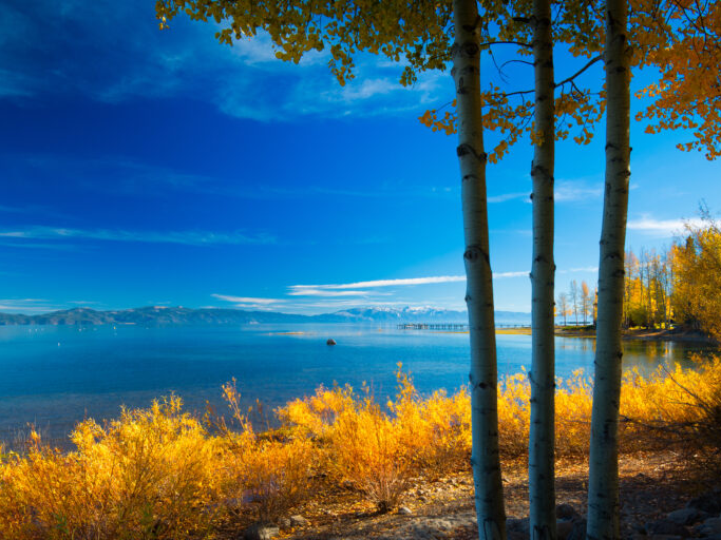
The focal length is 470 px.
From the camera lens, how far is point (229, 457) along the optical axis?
6.44 m

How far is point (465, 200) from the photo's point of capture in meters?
2.34

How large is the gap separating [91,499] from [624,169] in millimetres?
5535

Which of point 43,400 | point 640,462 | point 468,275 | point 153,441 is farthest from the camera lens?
point 43,400

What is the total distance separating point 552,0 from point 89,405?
22.5 meters

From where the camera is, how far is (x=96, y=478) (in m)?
4.95

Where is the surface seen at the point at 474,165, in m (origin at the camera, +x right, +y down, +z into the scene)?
(0.57, -0.52, 2.30)

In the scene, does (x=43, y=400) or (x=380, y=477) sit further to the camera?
(x=43, y=400)

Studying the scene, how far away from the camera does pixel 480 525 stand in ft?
7.75

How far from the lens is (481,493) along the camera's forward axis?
7.73ft

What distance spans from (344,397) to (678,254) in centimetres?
637

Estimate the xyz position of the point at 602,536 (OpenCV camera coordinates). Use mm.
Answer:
(1336, 1470, 2521)

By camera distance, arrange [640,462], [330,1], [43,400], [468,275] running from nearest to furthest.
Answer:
[468,275] → [330,1] → [640,462] → [43,400]

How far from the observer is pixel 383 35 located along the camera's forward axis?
3.16 m

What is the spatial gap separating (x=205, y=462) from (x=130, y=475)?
0.98 metres

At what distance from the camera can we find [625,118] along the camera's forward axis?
8.29 ft

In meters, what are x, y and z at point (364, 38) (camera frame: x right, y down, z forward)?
(0.03, -1.56, 3.14)

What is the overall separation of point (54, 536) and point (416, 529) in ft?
10.9

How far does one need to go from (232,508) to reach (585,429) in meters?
5.54

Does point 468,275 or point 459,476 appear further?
point 459,476

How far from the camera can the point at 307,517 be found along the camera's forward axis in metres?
5.81

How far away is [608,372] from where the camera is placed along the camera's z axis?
251 cm
